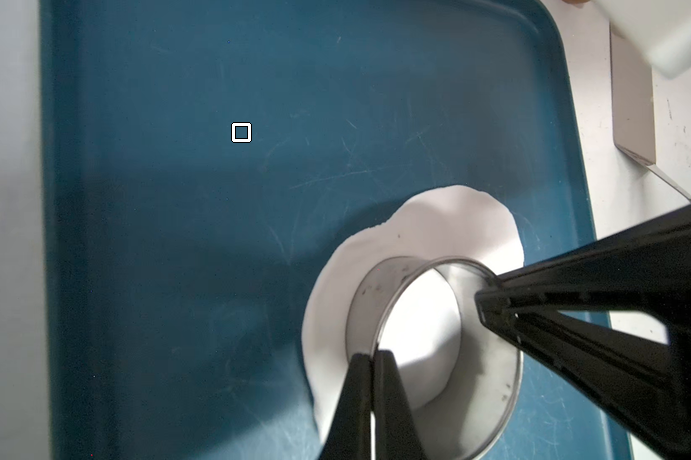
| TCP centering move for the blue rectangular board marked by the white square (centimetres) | 5.3 left, 6.1 up |
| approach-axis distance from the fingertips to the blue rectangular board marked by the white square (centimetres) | 4.8 |
